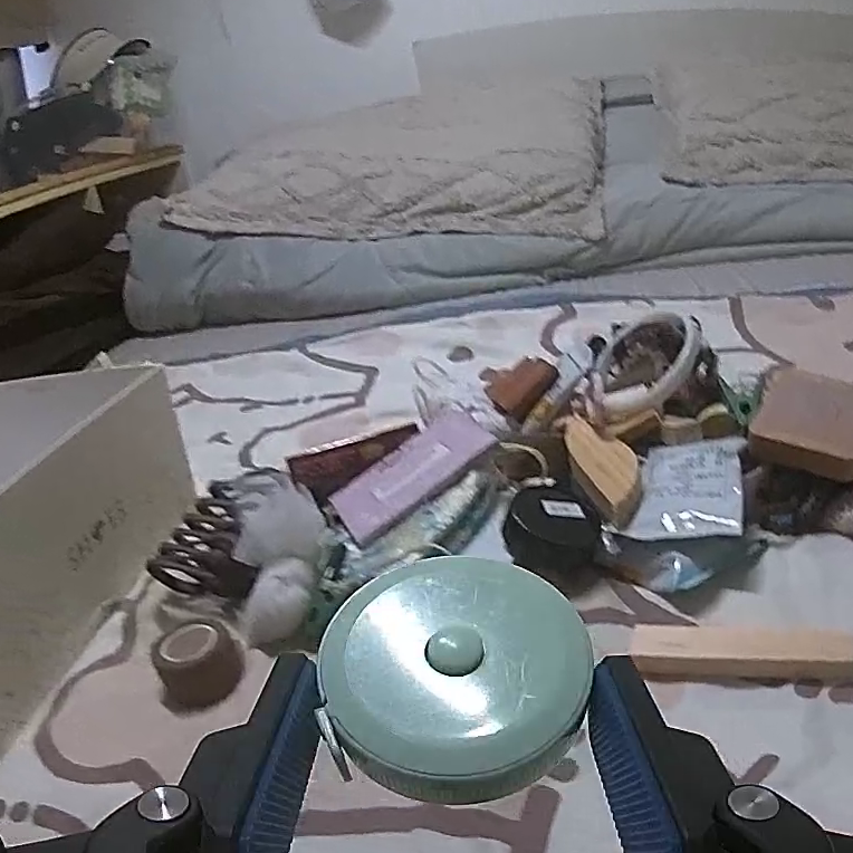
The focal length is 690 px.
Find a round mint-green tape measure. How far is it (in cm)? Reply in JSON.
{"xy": [460, 663], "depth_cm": 11.5}
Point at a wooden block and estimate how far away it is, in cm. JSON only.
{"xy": [677, 653], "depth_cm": 26.8}
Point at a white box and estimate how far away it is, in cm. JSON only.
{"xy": [75, 471], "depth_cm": 36.4}
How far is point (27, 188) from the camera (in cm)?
88.3
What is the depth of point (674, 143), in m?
0.925
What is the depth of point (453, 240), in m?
0.927
